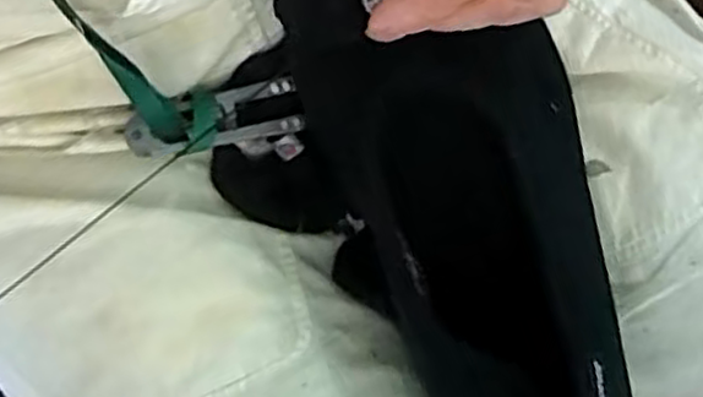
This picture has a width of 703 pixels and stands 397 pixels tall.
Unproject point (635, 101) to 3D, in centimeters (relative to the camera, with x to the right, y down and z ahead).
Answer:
(11.7, -4.0, 33.6)

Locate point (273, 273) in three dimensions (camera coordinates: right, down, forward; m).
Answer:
(-0.030, 0.030, 0.345)

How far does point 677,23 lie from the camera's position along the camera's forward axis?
1.120 feet

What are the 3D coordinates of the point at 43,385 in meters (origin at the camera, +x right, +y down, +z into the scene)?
(-0.123, 0.075, 0.363)

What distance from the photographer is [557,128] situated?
327 millimetres

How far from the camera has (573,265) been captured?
0.319 meters

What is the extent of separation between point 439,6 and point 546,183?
84mm

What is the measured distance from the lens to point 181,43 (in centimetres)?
33.6

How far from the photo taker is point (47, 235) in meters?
0.352

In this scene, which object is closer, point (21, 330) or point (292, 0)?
point (292, 0)

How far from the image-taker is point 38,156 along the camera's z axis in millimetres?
352

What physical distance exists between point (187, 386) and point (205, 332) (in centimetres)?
2.2

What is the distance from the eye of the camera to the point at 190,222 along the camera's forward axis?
13.40 inches

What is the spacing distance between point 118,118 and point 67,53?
38 millimetres

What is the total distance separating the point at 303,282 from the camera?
0.352 meters

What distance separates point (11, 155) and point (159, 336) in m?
0.097

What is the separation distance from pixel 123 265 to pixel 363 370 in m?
0.101

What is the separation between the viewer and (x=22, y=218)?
35.4 centimetres

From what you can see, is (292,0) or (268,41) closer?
(292,0)
